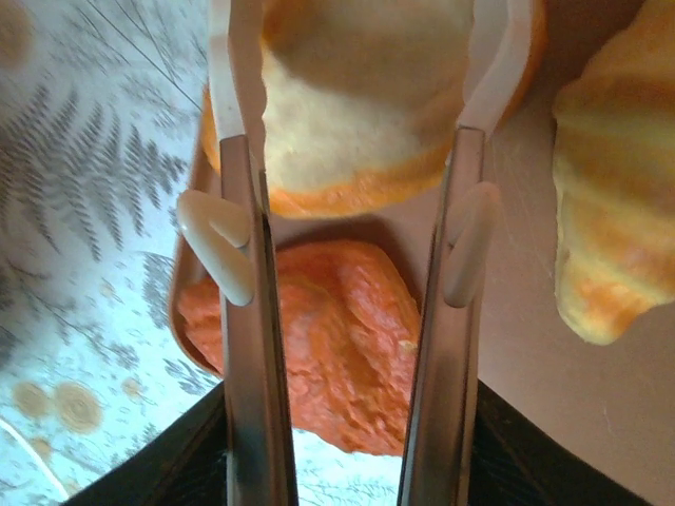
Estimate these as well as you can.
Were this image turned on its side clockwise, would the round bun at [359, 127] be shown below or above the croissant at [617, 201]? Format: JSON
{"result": "above"}
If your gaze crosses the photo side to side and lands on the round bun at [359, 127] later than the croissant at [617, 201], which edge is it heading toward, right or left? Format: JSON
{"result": "left"}
